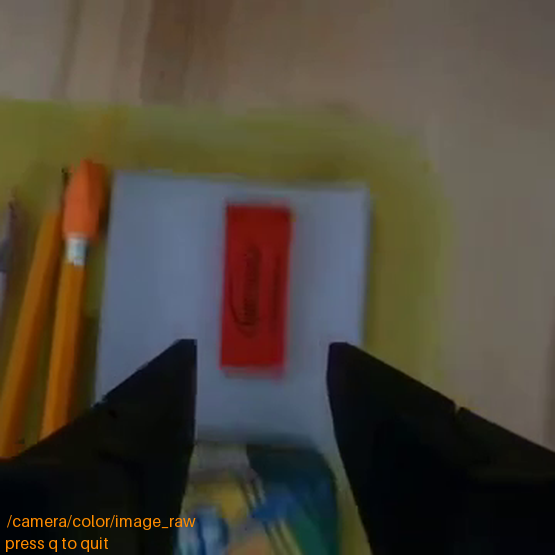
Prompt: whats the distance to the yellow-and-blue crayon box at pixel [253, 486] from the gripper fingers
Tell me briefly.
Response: About 41 mm straight-line.

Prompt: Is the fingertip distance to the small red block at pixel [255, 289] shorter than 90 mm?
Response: Yes.

